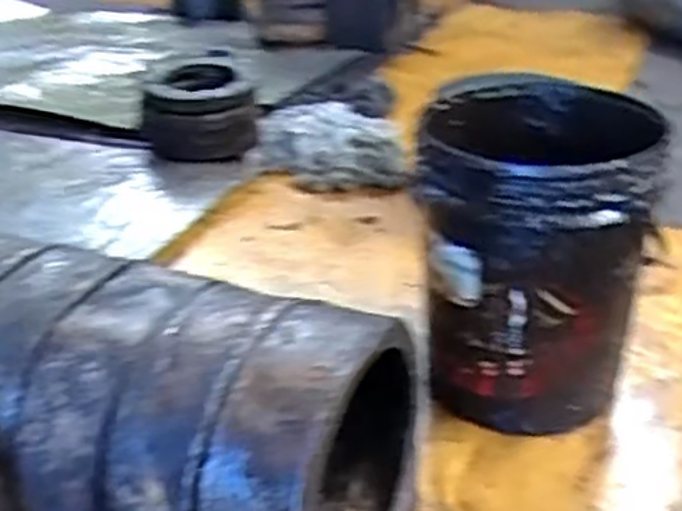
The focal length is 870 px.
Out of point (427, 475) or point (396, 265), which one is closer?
point (427, 475)

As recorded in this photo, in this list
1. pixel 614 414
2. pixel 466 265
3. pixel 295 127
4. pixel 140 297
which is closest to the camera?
pixel 140 297

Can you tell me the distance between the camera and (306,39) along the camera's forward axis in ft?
8.522

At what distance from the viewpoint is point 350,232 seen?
1613 mm

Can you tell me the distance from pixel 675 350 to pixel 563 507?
0.365m

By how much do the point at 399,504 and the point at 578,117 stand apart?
0.547 metres

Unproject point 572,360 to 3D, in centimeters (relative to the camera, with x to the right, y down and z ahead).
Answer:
(28.1, 12.7, 106.6)

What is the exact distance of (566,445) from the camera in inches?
43.38

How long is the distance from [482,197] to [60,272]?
46.2cm

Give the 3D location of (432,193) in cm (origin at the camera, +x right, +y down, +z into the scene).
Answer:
(10.6, -7.2, 101.1)

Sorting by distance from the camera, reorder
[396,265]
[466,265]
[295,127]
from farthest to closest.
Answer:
[295,127] → [396,265] → [466,265]

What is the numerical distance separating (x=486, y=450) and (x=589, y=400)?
14.6 cm

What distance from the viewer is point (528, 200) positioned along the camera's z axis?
0.949m

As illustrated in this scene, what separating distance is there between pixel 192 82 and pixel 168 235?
1.327ft

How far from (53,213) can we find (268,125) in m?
0.509

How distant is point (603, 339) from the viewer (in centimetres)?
105.9

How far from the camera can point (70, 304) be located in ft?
2.802

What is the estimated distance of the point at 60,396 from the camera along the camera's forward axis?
77.4cm

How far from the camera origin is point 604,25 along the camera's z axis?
9.099 feet

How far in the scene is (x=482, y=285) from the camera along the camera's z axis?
1.024 metres

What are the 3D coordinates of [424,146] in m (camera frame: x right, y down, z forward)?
(0.096, -0.126, 1.011)

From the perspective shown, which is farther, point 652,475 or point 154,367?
point 652,475

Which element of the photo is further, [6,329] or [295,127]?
[295,127]
